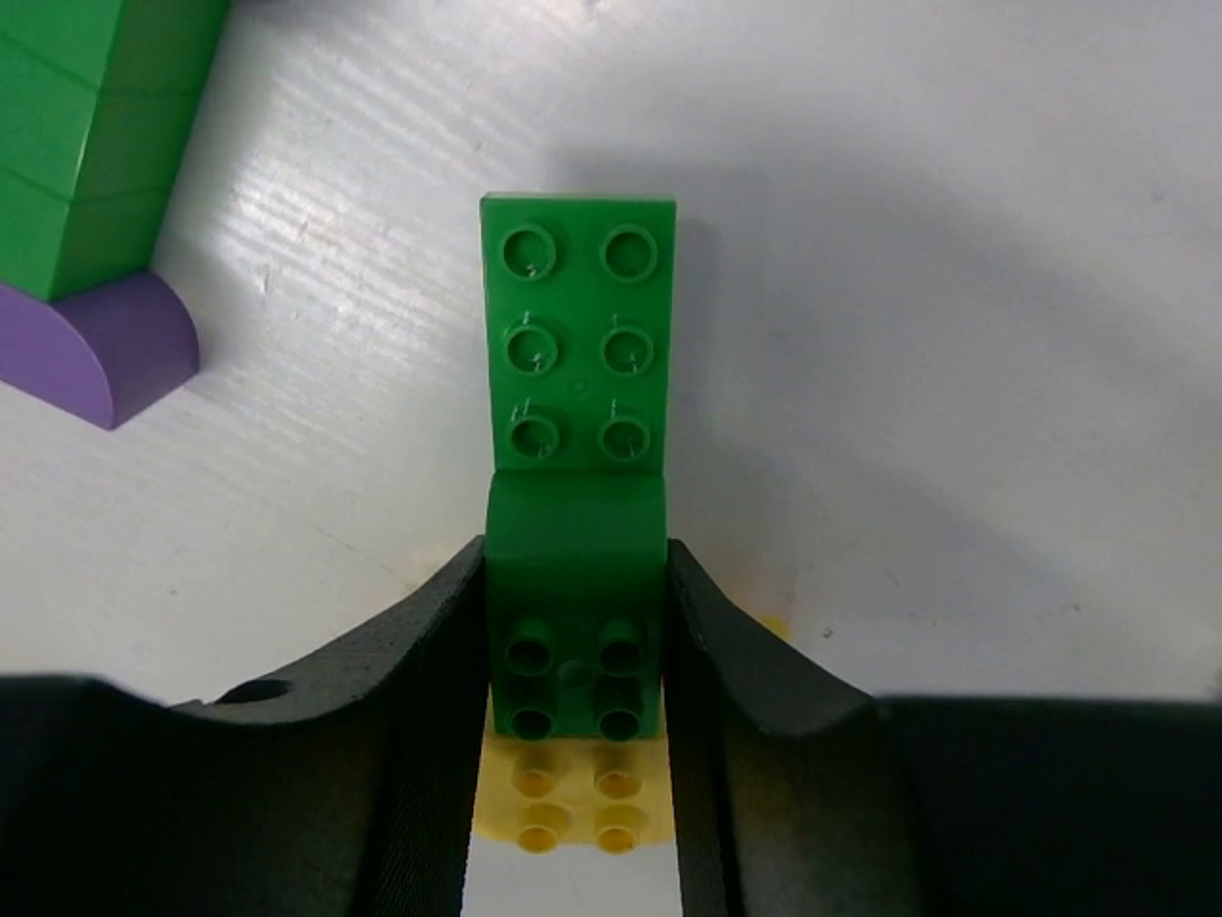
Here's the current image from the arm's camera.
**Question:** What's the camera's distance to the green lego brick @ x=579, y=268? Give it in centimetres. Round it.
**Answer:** 12 centimetres

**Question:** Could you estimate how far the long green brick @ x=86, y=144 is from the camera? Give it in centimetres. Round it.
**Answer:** 12 centimetres

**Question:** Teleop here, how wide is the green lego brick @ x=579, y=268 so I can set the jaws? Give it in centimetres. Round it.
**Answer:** 3 centimetres

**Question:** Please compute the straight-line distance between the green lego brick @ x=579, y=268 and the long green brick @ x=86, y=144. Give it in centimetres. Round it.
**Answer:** 8 centimetres

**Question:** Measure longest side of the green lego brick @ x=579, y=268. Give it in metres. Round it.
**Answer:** 0.05 metres

